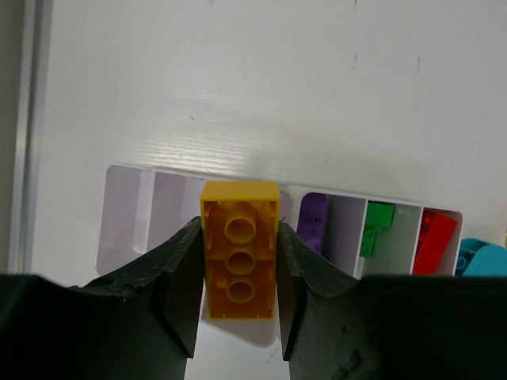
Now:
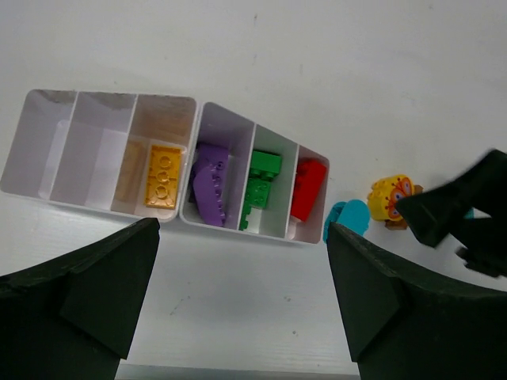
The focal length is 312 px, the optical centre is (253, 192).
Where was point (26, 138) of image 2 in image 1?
[113, 210]
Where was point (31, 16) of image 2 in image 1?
[103, 54]
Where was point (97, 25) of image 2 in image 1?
[168, 50]
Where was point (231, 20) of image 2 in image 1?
[324, 10]
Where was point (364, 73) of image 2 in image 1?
out of view
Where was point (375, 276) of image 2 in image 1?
on the gripper
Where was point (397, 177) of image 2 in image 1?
out of view
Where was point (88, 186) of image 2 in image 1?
hidden
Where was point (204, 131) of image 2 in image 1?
hidden
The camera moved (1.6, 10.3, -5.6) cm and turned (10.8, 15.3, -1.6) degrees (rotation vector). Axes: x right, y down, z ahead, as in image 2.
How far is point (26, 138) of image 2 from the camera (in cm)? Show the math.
Same point in image 1: (113, 210)
Lens distortion: small
Without the rotation = (113, 210) rotated by (-10.8, -15.3, 1.6) degrees = (-13, 274)
Shift in y = 274 - 138 = 136 px
Pixels from centre = 274 - 192 = 82 px
Depth = (focal length * move down - pixels from centre * move ahead) / shift = (312 * 10.3 - 82 * (-5.6)) / 136 = (3213.6 - (-459.2)) / 136 = 3672.8 / 136 = 27.0 cm
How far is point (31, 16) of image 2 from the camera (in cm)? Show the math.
Same point in image 1: (103, 54)
Lens distortion: small
Without the rotation = (103, 54) rotated by (-10.8, -15.3, 1.6) degrees = (2, 96)
Shift in y = 96 - 16 = 80 px
Pixels from centre = 96 - 192 = -96 px
Depth = (focal length * move down - pixels from centre * move ahead) / shift = (312 * 10.3 - (-96) * (-5.6)) / 80 = (3213.6 - 537.6) / 80 = 2676 / 80 = 33.5 cm
